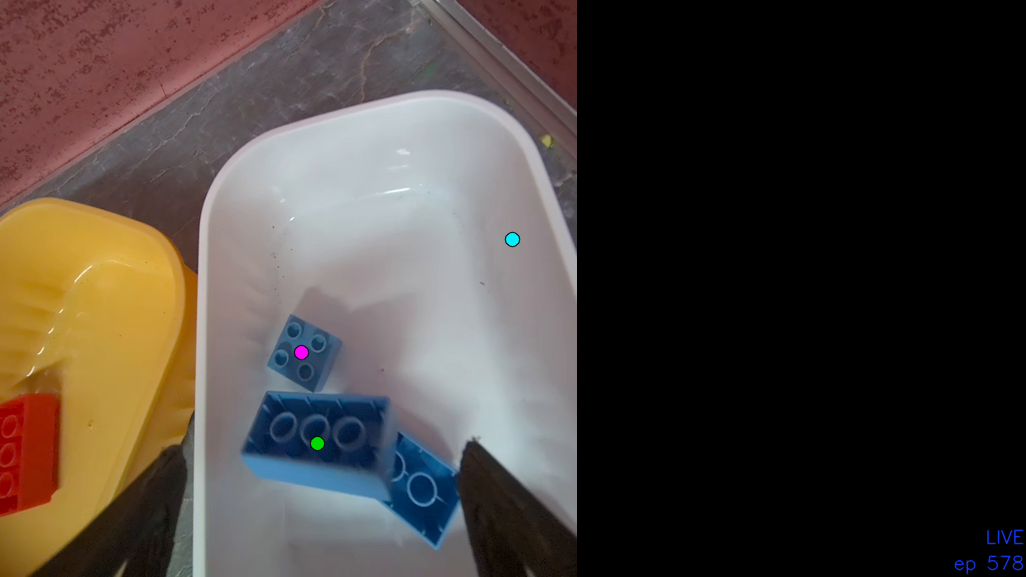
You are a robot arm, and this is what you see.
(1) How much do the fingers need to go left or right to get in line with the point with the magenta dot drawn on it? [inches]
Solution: Left by 0.3 in
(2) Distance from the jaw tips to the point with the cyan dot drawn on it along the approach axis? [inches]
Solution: 3.6 in
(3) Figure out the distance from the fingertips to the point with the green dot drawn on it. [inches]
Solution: 1.7 in
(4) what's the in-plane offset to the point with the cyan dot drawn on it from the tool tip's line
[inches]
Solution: Right by 3.9 in / up by 1.2 in
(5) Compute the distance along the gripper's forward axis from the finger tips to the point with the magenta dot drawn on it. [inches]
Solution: 3.4 in
